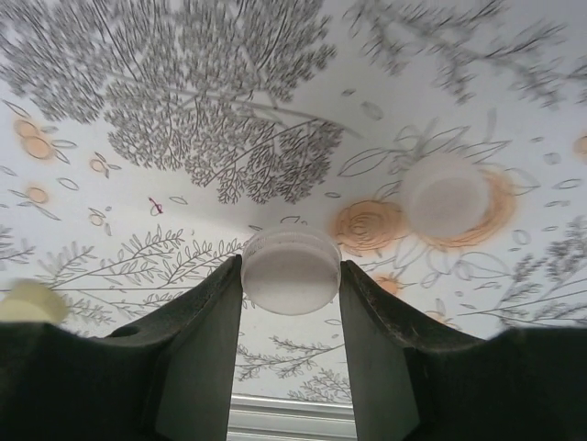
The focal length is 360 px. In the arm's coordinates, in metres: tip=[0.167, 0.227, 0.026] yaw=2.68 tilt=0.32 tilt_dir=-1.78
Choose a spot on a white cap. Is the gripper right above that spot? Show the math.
White cap: pixel (290, 271)
Where the gripper would land: (291, 265)
Offset right in the image ~ 0.001 m
Offset up in the image ~ 0.006 m
Image right, in the arm's axes = (cos(yaw), sin(yaw)) = (cos(2.68), sin(2.68)) = (-0.895, 0.445)
Image up, in the arm's axes = (-sin(yaw), cos(yaw)) = (-0.445, -0.895)
Move = offset right * image right + offset up * image up = 0.001 * (-0.895, 0.445) + 0.006 * (-0.445, -0.895) = (-0.004, -0.005) m
Target = tip + move = (0.167, 0.227) + (-0.004, -0.005) = (0.163, 0.222) m
Length of the move = sqrt((-0.004)**2 + (-0.005)**2) = 0.006 m
Lined up (within 0.02 m)? 0.006 < 0.02, so yes
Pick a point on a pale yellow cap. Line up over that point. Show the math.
Pale yellow cap: pixel (27, 302)
Where the gripper would land: (291, 265)
Offset right in the image ~ -0.136 m
Offset up in the image ~ -0.037 m
Image right, in the arm's axes = (cos(yaw), sin(yaw)) = (cos(2.68), sin(2.68)) = (-0.895, 0.445)
Image up, in the arm's axes = (-sin(yaw), cos(yaw)) = (-0.445, -0.895)
Move = offset right * image right + offset up * image up = -0.136 * (-0.895, 0.445) + (-0.037) * (-0.445, -0.895) = (0.138, -0.027) m
Target = tip + move = (0.167, 0.227) + (0.138, -0.027) = (0.305, 0.200) m
Length of the move = sqrt(0.138**2 + (-0.027)**2) = 0.141 m
Lined up to begin with (within 0.02 m)? 0.141 >= 0.02, so no
